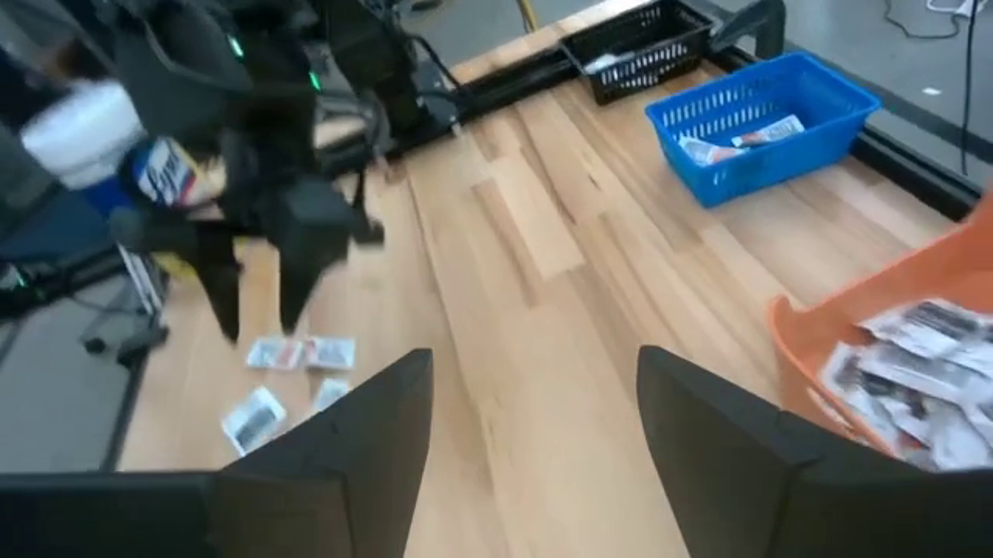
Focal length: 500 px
Input: Is the target, the white packet @ <256, 417>, left or right of where the fingers are?
A: right
B: left
Output: B
Input: What's the sideways correction so the jaws line up with the orange bin @ <947, 270>?
A: 28.7 cm right
B: 28.7 cm left
Output: A
Input: How far in front of the end effector tip, along its axis, is the white packet @ <256, 417>?
A: 27.8 cm
B: 11.8 cm
C: 7.7 cm
D: 18.1 cm
Output: A
